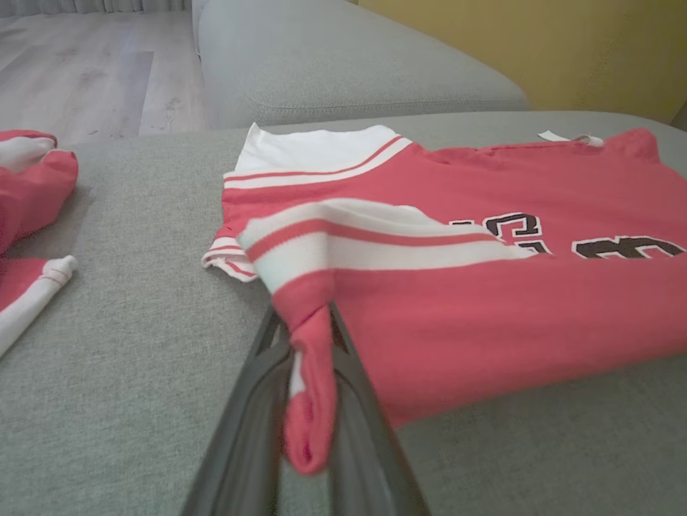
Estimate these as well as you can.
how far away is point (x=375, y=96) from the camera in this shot Close to 57.5 centimeters.
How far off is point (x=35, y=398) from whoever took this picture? About 13.0 centimeters.
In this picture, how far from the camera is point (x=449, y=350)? Depth: 12.6 centimeters.
